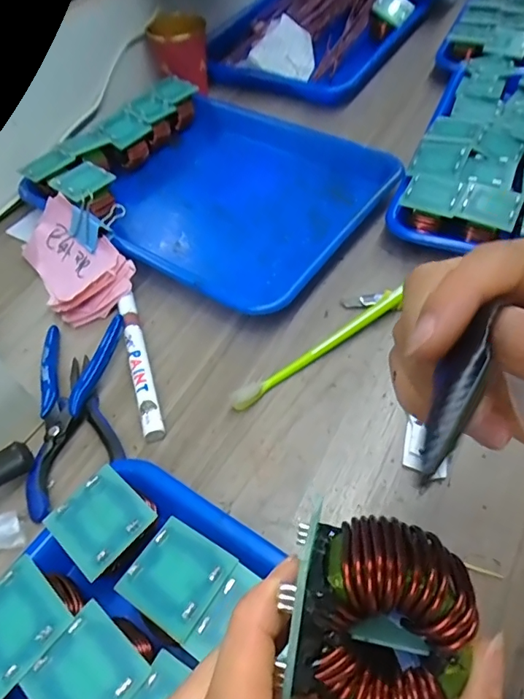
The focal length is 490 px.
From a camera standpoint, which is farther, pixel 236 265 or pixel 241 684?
pixel 236 265

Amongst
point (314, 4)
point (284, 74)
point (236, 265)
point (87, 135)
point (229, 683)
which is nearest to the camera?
point (229, 683)

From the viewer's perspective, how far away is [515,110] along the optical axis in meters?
0.509

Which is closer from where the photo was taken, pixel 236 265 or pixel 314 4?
pixel 236 265

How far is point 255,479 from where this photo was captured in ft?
1.070

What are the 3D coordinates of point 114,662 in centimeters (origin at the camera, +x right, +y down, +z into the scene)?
(-6.8, 14.5, 22.7)

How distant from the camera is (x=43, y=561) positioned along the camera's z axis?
0.276 metres

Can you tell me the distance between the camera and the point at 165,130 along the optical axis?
57.3 cm

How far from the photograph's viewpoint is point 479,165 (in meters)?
0.448

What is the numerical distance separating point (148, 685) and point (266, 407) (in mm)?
185

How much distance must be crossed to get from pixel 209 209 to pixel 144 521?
14.35 inches

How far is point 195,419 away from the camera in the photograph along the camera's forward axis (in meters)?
0.356

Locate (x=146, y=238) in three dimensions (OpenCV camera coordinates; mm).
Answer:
(-118, -113, 499)

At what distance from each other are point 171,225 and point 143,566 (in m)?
0.351

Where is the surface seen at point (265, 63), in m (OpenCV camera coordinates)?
(0.004, -0.365, 0.626)

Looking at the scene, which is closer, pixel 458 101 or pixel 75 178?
pixel 75 178

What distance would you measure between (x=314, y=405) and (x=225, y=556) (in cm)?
13.9

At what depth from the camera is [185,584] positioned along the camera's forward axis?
24.2 cm

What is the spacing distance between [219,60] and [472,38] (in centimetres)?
34.4

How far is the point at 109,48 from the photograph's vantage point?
2.022 ft

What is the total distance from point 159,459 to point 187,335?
4.37 inches

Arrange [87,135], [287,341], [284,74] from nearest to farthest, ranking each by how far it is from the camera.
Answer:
[287,341] → [87,135] → [284,74]

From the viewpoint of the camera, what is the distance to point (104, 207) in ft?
1.563
